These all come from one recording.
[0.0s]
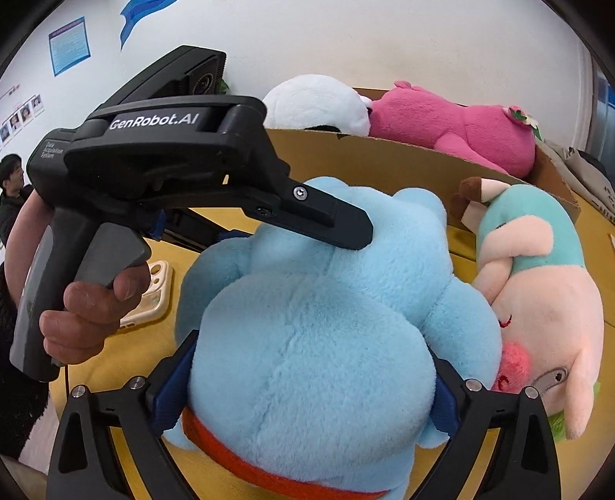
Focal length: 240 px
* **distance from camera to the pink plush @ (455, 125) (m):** 0.267
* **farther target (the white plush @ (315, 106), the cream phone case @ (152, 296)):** white plush
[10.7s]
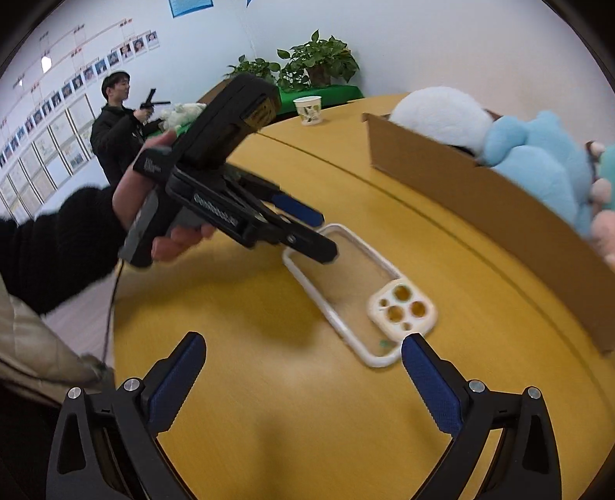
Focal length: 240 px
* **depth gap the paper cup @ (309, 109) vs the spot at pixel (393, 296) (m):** 0.350
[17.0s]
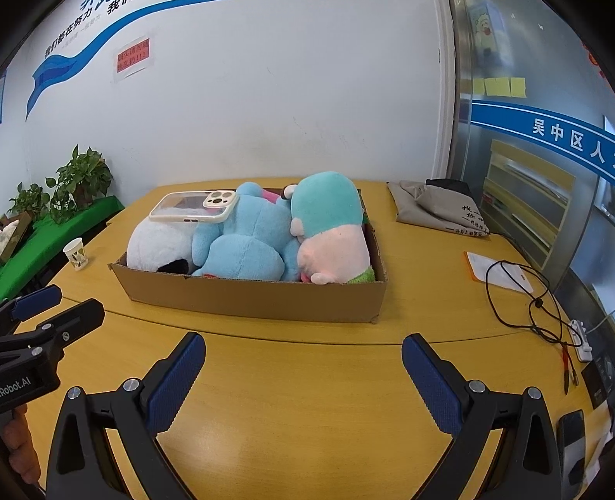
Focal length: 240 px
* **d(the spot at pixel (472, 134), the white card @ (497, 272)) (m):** 0.674
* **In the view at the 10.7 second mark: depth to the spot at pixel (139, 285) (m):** 0.255
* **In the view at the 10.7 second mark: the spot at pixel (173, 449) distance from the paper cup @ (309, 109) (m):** 0.669
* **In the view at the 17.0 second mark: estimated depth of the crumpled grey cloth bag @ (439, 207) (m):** 0.628
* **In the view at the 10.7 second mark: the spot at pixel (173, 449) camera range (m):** 0.116
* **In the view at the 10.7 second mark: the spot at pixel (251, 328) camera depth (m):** 0.193
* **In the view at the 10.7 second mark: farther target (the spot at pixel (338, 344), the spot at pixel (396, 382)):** spot at pixel (338, 344)
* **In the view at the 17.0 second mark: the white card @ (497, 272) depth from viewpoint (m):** 0.424
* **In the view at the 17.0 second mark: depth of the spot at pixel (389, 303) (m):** 0.371
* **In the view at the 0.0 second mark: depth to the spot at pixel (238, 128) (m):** 0.063
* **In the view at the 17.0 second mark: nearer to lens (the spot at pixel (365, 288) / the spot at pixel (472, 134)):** spot at pixel (365, 288)
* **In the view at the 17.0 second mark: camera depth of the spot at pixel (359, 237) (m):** 0.313
